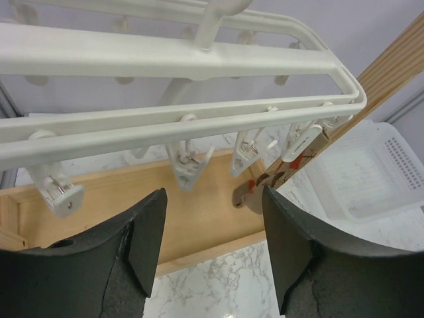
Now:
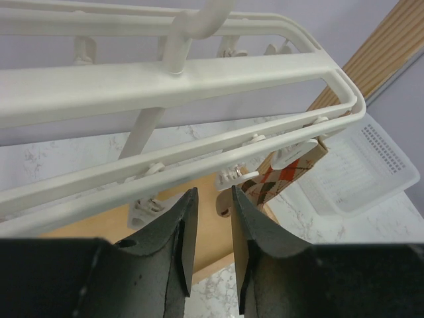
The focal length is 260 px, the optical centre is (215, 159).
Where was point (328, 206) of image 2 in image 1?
[339, 210]
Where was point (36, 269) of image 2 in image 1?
on the gripper
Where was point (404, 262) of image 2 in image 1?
on the gripper
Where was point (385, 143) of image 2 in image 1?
[407, 158]
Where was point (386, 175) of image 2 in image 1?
[404, 191]
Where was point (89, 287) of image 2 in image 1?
on the gripper
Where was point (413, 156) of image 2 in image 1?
out of view
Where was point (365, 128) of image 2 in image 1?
[388, 141]
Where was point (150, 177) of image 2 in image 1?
[181, 124]
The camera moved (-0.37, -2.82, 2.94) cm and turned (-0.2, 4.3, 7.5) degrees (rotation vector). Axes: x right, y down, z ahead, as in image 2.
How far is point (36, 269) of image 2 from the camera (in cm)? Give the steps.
Same point in image 1: it moves with the camera, so can't triangulate
Depth ≈ 3.2 cm
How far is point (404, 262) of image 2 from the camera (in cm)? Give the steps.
Same point in image 1: it moves with the camera, so can't triangulate
Depth ≈ 3.2 cm
